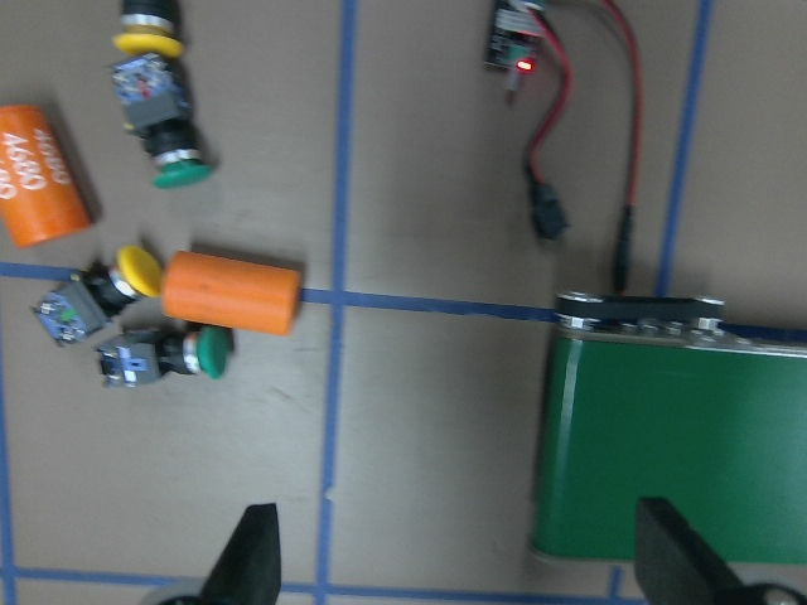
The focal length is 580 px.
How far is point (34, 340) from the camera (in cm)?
42.2
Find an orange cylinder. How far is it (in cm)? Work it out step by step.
Position in the image: (214, 290)
Edges: (164, 282), (296, 305)
Size in pixels = sqrt((296 - 164)^2 + (305 - 282)^2) = 134 px
Actual size: about 8.5 cm
Depth = focal length * actual size / size in pixels = 580 * 8.5 / 134 = 36.8 cm
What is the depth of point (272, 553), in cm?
13.9
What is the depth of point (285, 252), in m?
0.419
